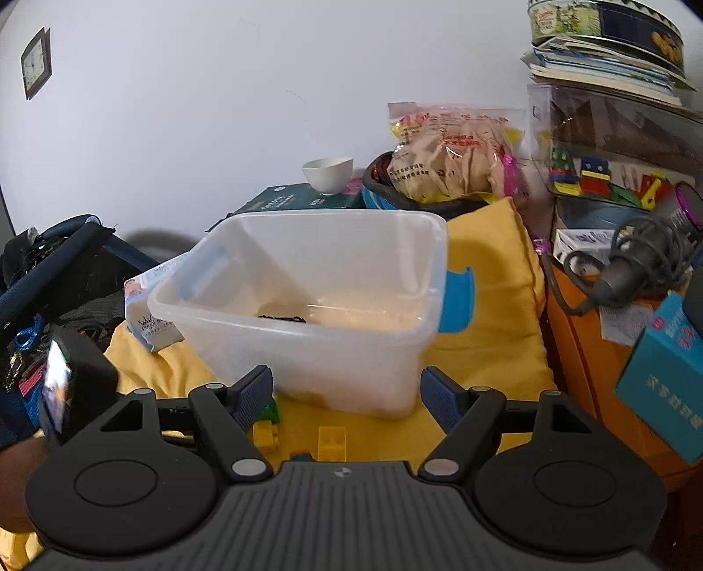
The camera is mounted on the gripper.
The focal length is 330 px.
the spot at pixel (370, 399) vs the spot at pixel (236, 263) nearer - The spot at pixel (370, 399).
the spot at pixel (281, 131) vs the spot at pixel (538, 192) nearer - The spot at pixel (538, 192).
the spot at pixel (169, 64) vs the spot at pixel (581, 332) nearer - The spot at pixel (581, 332).
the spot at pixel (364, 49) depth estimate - 47.7 cm.
